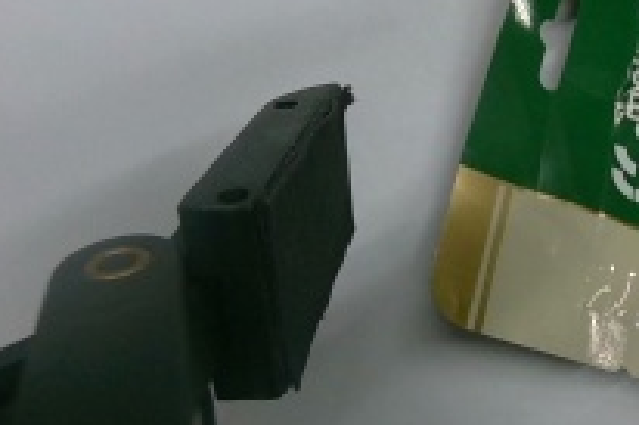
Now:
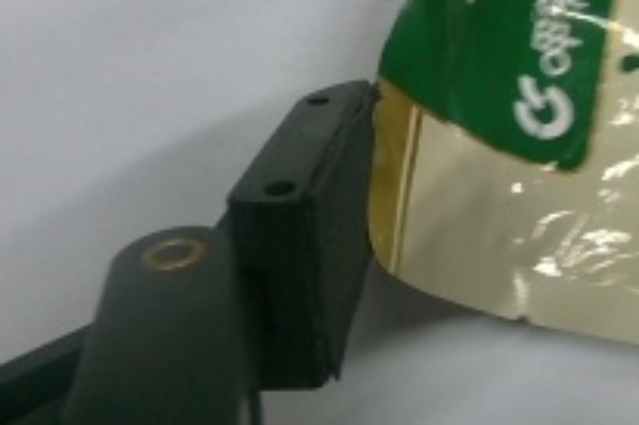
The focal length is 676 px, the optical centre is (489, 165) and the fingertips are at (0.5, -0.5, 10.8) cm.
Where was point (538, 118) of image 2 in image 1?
[631, 184]
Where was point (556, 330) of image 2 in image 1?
out of view
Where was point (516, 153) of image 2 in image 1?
[608, 218]
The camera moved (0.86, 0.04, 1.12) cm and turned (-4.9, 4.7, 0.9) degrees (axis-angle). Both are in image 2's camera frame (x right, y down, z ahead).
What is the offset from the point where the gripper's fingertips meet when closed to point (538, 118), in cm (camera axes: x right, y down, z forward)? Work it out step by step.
Same point in image 1: (631, 184)
Lens distortion: small
Without the rotation = (631, 184) rotated by (4.9, -4.7, -0.9) degrees = (574, 124)
Parallax in x = 574 - 538 = 36 px
Pixels from centre = 574 - 489 = 85 px
Depth = (focal length * move right - pixels from centre * move ahead) / parallax = (676 * 0.86 - 85 * 1.12) / 36 = (581.36 - 95.2) / 36 = 486.16 / 36 = 13.5 cm
Right of the camera = (x - centre x) * depth / focal length = (538 - 489) * 13.5 / 676 = 1.0 cm
Down from the camera = (y - centre y) * depth / focal length = (118 - 165) * 13.5 / 676 = -0.9 cm
From the fingertips = (right, down, depth) - fingertips = (1.0, -0.9, 13.5) - (0.5, -0.5, 10.8) = (0.5, -0.4, 2.7) cm
Would the fingertips close on that exact spot? no
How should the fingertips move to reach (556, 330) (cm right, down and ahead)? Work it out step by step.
Same point in image 1: out of view, so can't triangulate
Estimated depth ≈ 12.5 cm
Right of the camera = (x - centre x) * depth / focal length = (556 - 489) * 12.5 / 676 = 1.2 cm
Down from the camera = (y - centre y) * depth / focal length = (330 - 165) * 12.5 / 676 = 3.1 cm
From the fingertips = (right, down, depth) - fingertips = (1.2, 3.1, 12.5) - (0.5, -0.5, 10.8) = (0.7, 3.6, 1.7) cm
Would the fingertips close on that exact spot? no
